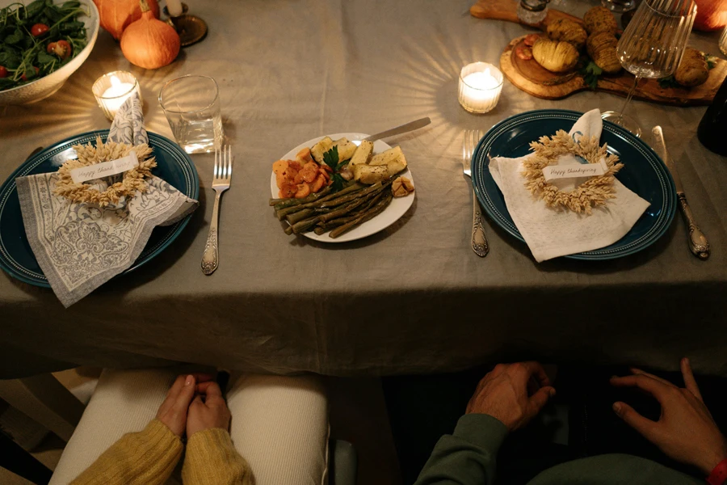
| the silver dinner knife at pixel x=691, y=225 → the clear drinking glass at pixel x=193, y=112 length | 705 millimeters. |
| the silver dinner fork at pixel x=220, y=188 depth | 848 millimeters. |
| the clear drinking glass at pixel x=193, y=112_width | 81 millimeters. |
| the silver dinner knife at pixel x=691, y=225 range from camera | 792 millimeters. |
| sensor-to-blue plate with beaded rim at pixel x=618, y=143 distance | 861 millimeters. |
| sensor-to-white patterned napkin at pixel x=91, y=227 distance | 777 millimeters. |
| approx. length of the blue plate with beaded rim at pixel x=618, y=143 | 286 millimeters. |
